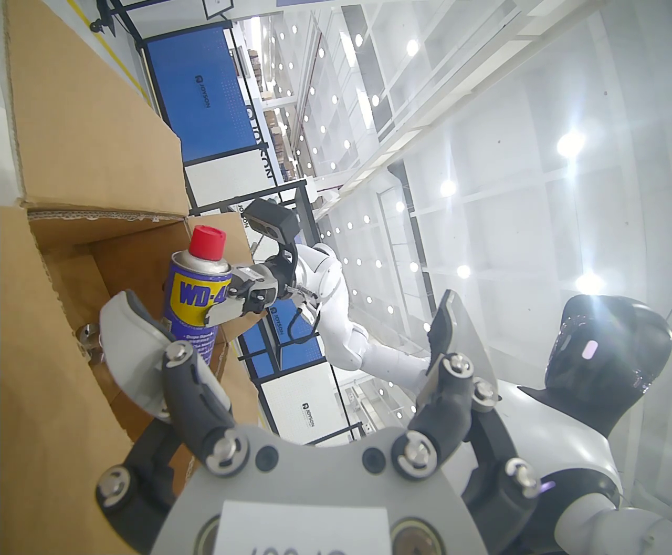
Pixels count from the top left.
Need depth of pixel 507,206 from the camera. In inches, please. 165.8 in from the camera.
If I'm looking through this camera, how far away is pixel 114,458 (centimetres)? Roughly 12.6 cm from the viewpoint.
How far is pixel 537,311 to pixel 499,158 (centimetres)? approx 273.2 cm
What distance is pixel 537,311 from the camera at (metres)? I'd say 4.225 m.
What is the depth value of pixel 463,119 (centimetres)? 443.7 cm.
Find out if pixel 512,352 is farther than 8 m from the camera No
